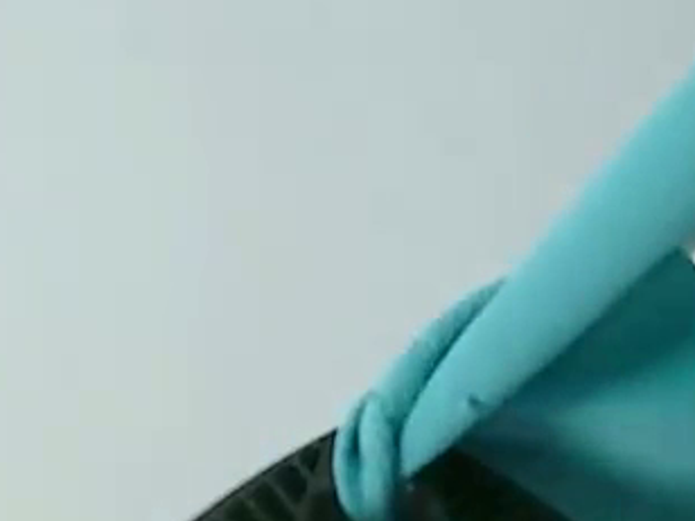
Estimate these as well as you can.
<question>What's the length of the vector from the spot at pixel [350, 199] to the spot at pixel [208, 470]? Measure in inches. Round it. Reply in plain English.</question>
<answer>Looks like 7 inches.</answer>
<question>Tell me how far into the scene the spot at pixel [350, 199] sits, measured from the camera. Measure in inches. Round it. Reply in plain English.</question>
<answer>The depth is 23 inches.</answer>
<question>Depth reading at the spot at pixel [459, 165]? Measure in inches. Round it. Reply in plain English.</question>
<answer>Looks like 23 inches.</answer>
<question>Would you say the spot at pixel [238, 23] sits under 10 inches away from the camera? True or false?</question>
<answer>False.</answer>
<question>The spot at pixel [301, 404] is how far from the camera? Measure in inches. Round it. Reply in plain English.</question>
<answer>Around 24 inches.</answer>
